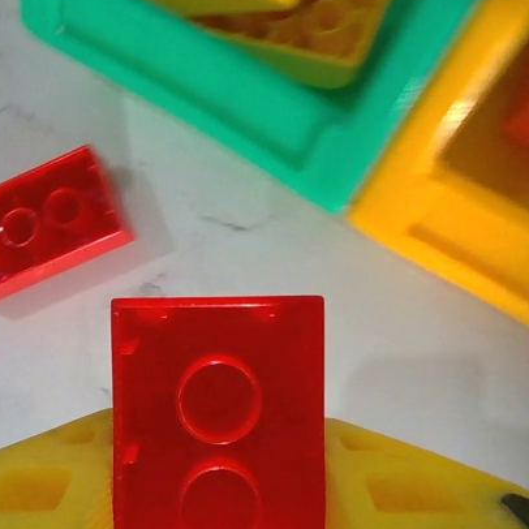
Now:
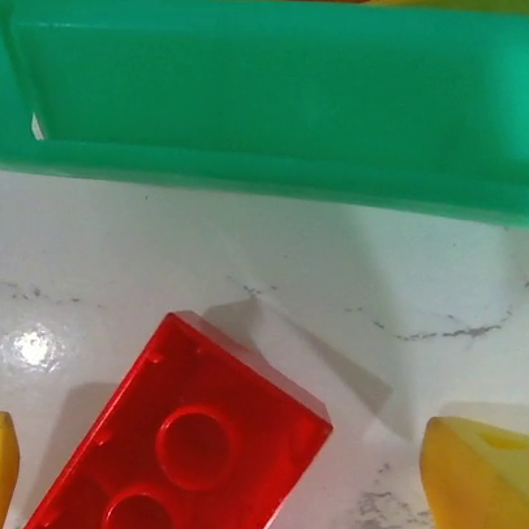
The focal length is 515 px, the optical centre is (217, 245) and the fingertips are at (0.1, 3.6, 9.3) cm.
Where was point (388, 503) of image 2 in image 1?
[155, 292]
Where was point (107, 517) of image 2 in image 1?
[8, 215]
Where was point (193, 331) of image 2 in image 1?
[92, 156]
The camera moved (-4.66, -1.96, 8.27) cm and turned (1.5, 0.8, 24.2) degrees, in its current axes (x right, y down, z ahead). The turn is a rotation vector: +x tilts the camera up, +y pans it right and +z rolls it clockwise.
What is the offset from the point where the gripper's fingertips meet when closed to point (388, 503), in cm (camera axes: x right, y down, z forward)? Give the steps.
In image 1: (155, 292)
Lens distortion: small
Corrected for the turn = (155, 292) rotated by (-1.5, -0.8, -24.2) degrees = (175, 328)
Parallax in x = 175 - 388 = -213 px
Pixels from centre = 175 - 217 = -42 px
Depth = (focal length · move right - pixels from centre · move ahead) / parallax = (515 · (-4.66) - (-42) · 8.27) / (-213) = (-2399.9 - (-347.34)) / (-213) = -2052.56 / (-213) = 9.6 cm
Right of the camera = (x - centre x) · depth / focal length = (388 - 217) · 9.6 / 515 = 3.2 cm
Down from the camera = (y - centre y) · depth / focal length = (503 - 245) · 9.6 / 515 = 4.8 cm
Offset = (right, down, depth) - fingertips = (3.2, 4.8, 9.6) - (0.1, 3.6, 9.3) = (3.1, 1.2, 0.3) cm
Between the fingers? maybe
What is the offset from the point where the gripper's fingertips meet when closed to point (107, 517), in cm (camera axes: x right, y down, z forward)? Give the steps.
In image 1: (8, 215)
Lens distortion: small
Corrected for the turn = (8, 215) rotated by (-1.5, -0.8, -24.2) degrees = (8, 318)
Parallax in y = 318 - 517 = -199 px
Pixels from centre = 318 - 245 = 73 px
Depth = (focal length · move down - pixels from centre · move ahead) / parallax = (515 · (-1.96) - 73 · 8.27) / (-199) = (-1009.4 - 603.71) / (-199) = -1613.11 / (-199) = 8.1 cm
Right of the camera = (x - centre x) · depth / focal length = (107 - 217) · 8.1 / 515 = -1.7 cm
Down from the camera = (y - centre y) · depth / focal length = (517 - 245) · 8.1 / 515 = 4.3 cm
Offset = (right, down, depth) - fingertips = (-1.7, 4.3, 8.1) - (0.1, 3.6, 9.3) = (-1.8, 0.7, -1.2) cm
Between the fingers? yes
